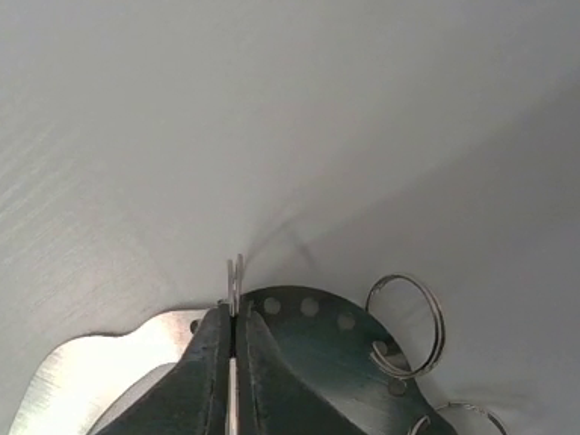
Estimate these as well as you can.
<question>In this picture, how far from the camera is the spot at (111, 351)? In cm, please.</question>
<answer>16.4 cm</answer>
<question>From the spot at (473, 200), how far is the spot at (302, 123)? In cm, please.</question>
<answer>4.2 cm</answer>
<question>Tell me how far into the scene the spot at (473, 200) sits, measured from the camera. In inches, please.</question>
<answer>5.8 in</answer>
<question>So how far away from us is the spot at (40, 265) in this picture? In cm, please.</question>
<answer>16.6 cm</answer>
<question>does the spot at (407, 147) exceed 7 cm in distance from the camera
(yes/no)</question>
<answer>Yes</answer>
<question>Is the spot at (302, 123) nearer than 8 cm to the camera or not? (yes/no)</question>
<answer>No</answer>
